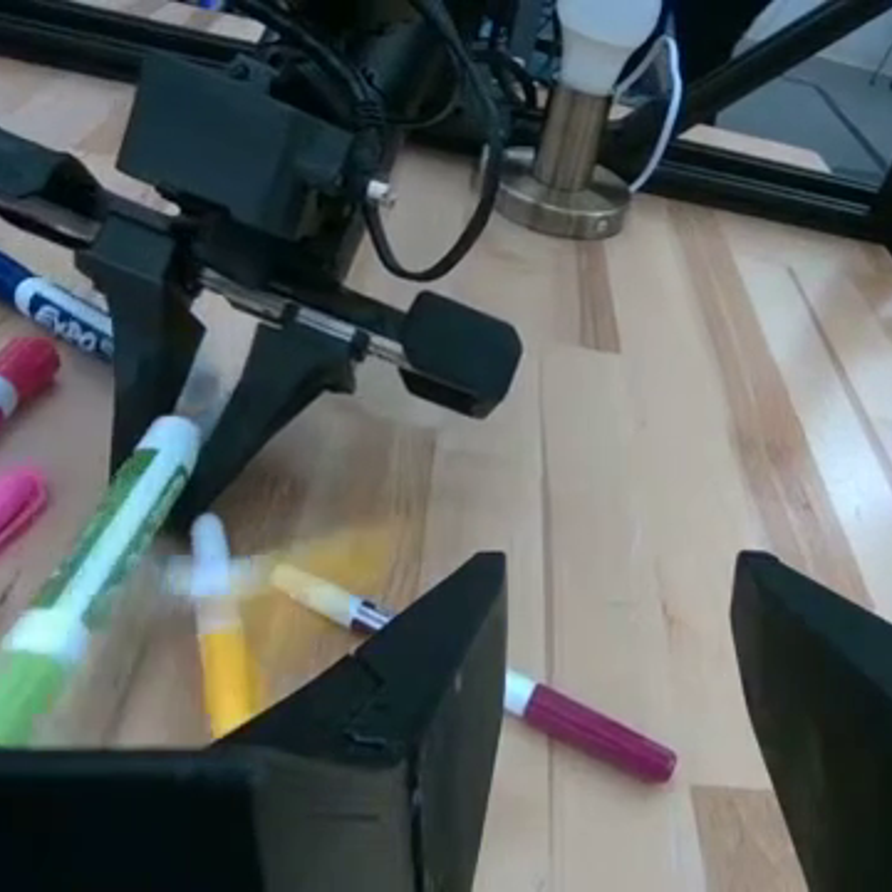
If the gripper wants to steer clear of the blue marker seen at [43, 301], which way should it move laterally?
Answer:
Right.
Where the blue marker seen at [43, 301] currently is, that's where the magenta-and-white marker seen at [561, 717] should go; what's the move in the camera's left/right, up/down and forward/back directions? (Unit: centimetres)
Answer:
20.5 cm left / 13.9 cm up / 7.9 cm forward.
